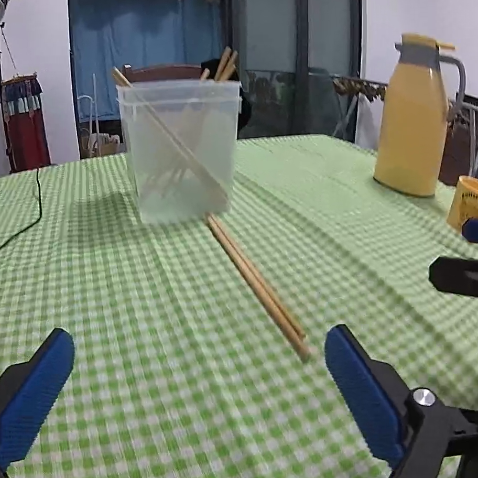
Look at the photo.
Which half of the photo should I crop off to keep the yellow mug, right or left? left
Does dragging the yellow mug leftward take it away from the middle of the image? no
